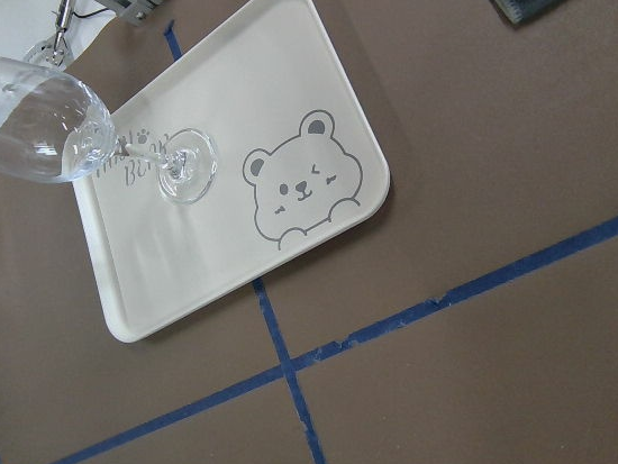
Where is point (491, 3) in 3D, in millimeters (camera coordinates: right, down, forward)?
(125, -157, 356)

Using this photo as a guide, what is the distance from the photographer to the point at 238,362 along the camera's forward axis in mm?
429

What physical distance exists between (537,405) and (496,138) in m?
0.170

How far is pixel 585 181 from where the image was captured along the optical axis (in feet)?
1.045

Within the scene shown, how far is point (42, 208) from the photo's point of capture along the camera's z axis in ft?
1.901

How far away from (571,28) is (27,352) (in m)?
0.593

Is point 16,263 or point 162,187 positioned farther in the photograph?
point 16,263

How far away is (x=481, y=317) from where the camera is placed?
1.116 ft

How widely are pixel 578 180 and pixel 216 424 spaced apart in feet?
1.081

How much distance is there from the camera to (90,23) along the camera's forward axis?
71.1 cm

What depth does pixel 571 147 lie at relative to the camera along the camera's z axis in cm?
32.4

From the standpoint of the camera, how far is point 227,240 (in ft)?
1.459

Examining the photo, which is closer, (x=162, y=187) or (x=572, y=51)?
(x=572, y=51)

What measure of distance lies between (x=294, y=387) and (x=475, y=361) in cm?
13.9

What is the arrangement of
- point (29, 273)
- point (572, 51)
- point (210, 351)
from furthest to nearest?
point (29, 273) → point (210, 351) → point (572, 51)

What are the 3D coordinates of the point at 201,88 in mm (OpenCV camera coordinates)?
(-99, -133, 476)

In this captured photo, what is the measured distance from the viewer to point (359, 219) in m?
0.378

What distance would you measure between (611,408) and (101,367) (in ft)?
1.413

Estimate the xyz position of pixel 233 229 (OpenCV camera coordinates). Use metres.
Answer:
(-0.065, -0.002, 0.443)

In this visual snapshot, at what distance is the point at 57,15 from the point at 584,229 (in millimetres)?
734

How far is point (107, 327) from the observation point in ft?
1.673

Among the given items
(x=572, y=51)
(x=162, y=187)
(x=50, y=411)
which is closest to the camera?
(x=572, y=51)
